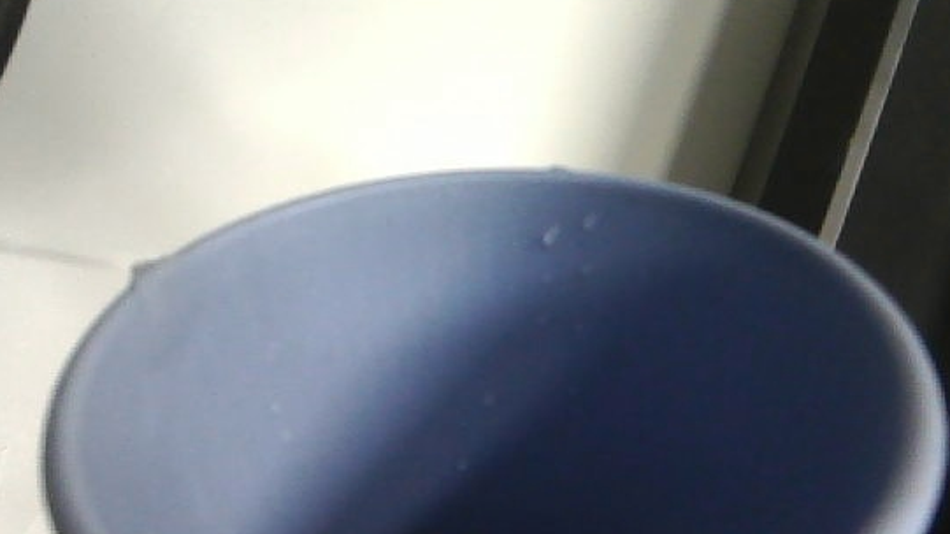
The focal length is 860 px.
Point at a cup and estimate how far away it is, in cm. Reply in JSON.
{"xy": [501, 492], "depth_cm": 13.8}
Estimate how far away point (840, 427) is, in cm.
9.2
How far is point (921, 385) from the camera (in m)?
0.081
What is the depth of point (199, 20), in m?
0.342
